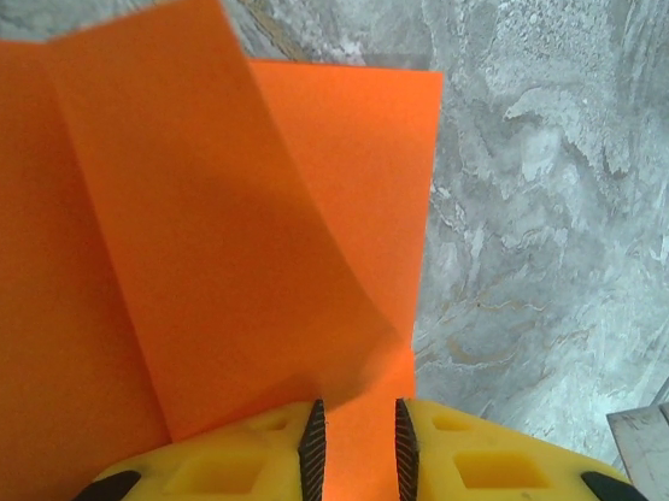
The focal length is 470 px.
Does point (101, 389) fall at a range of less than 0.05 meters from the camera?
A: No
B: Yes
A
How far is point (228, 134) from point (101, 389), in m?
0.04 meters
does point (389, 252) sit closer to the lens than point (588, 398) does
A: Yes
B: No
A
